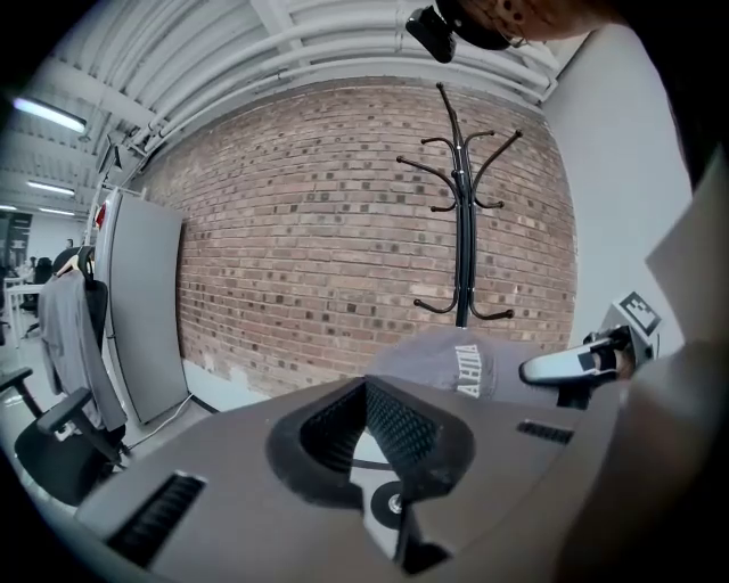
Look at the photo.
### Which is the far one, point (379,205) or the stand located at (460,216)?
Point (379,205).

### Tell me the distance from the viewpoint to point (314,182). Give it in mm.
Approx. 799 millimetres.

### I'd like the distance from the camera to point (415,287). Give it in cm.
Approx. 76.9 centimetres.

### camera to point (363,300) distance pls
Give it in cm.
Approx. 79.6 centimetres.

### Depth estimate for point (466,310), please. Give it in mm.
Approx. 458 millimetres.

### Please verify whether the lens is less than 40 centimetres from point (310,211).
No.

